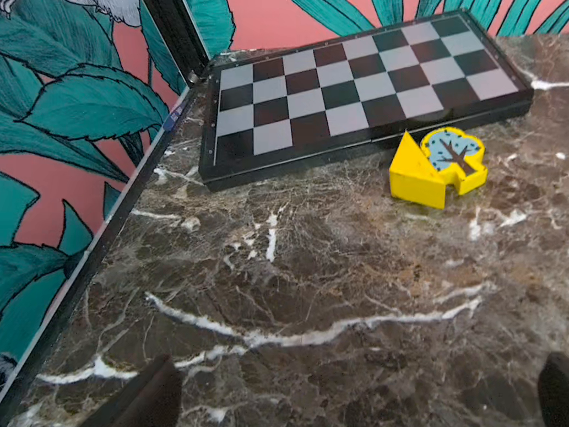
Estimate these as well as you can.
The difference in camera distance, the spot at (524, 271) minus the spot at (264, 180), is -110 mm.
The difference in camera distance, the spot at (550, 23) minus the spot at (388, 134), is 74 mm.
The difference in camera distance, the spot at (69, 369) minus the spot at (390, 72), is -43 mm.
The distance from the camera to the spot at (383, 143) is 293 mm.
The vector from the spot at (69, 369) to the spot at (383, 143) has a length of 257 mm.
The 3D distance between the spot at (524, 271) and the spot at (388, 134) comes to 135 mm.
